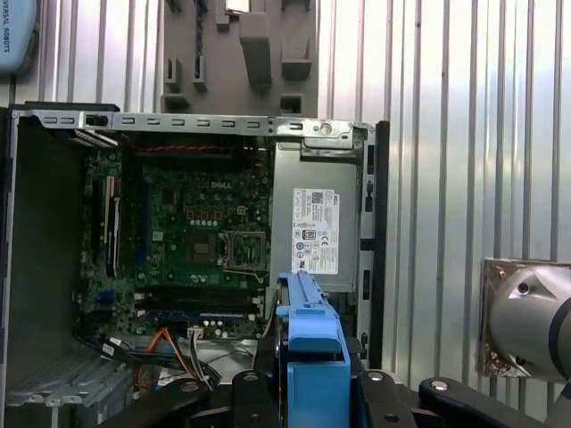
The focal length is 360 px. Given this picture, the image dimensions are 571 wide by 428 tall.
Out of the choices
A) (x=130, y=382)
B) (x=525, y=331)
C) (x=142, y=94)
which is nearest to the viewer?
(x=130, y=382)

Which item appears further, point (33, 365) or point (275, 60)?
point (275, 60)

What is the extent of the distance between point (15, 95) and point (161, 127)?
32.9 centimetres

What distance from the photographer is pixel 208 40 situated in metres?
0.48

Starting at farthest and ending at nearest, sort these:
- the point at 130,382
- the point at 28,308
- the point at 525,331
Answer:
the point at 525,331
the point at 130,382
the point at 28,308

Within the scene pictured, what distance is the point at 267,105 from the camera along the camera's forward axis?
0.48 metres

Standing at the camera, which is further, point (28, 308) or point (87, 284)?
point (87, 284)

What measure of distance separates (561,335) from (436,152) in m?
0.26

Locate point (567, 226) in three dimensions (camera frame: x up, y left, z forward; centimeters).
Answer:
(-1.3, -40.0, 49.1)

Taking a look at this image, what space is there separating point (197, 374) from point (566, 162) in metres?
0.57

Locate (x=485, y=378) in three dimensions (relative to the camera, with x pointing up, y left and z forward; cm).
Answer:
(-22.4, -28.2, 48.8)

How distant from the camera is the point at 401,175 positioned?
49.0 cm

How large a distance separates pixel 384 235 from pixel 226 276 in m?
0.23

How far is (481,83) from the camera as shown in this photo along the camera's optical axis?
49.4 cm

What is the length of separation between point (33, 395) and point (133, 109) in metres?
0.35

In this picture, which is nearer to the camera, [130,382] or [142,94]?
[130,382]

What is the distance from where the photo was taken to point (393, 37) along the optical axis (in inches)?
19.44

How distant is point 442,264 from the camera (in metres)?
0.49

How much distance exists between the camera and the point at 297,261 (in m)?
0.32

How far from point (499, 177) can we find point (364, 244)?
0.985 feet

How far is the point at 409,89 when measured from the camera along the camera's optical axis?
493 millimetres

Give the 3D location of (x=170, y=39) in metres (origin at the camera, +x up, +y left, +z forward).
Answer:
(0.245, 0.154, 0.481)

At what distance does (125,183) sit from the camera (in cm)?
40.2
